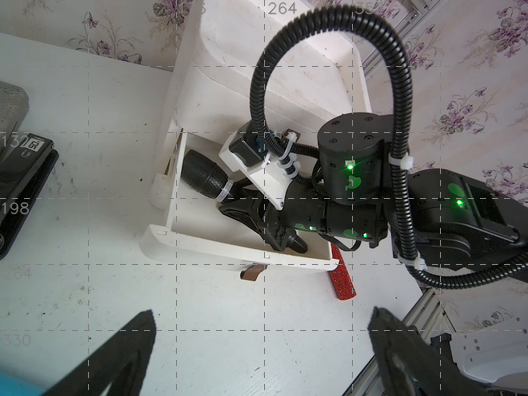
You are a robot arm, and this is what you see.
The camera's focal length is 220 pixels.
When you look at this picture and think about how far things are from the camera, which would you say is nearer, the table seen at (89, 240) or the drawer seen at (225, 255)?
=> drawer
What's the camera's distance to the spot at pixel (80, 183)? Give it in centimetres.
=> 32.1
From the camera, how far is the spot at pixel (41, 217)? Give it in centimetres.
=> 28.2
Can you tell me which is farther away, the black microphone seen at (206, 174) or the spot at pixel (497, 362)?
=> spot at pixel (497, 362)
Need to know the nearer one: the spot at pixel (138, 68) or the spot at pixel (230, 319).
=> spot at pixel (230, 319)
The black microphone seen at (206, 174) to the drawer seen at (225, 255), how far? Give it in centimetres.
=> 10.9
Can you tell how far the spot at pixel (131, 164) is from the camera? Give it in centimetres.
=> 37.1
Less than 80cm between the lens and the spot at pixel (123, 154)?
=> Yes.
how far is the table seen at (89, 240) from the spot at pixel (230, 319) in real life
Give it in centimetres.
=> 22.8
